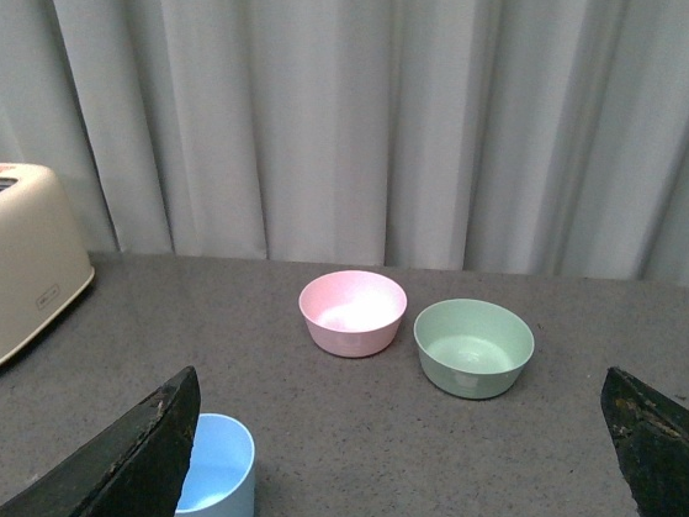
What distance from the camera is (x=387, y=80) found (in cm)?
59.0

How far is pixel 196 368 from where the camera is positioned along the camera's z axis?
0.514m

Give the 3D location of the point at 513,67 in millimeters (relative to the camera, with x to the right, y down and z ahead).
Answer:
(202, -228, 586)

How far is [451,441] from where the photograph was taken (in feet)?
1.397

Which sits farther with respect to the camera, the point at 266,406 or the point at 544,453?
the point at 266,406

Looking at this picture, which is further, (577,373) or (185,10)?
(185,10)

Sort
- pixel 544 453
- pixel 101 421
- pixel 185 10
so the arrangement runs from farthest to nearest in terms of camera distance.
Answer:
pixel 185 10
pixel 101 421
pixel 544 453

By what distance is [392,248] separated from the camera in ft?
2.354

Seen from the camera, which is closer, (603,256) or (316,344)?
(316,344)

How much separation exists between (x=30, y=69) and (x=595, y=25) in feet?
2.174

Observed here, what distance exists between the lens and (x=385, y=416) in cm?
45.2

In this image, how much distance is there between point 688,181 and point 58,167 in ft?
2.740

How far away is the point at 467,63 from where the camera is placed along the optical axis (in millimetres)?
557

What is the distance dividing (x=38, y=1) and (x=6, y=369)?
417 mm

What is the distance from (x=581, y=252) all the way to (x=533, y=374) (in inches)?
11.08

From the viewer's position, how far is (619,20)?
559 mm

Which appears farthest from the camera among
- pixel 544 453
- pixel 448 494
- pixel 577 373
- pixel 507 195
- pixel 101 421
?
pixel 507 195

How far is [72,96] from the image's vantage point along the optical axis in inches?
24.91

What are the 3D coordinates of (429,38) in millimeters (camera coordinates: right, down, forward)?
(97, -251, 564)

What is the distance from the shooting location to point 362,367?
0.511 m

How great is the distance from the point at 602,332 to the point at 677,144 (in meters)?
0.246

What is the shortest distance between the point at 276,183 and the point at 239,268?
132 millimetres

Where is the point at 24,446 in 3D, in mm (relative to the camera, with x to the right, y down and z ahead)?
(-282, 165, 428)
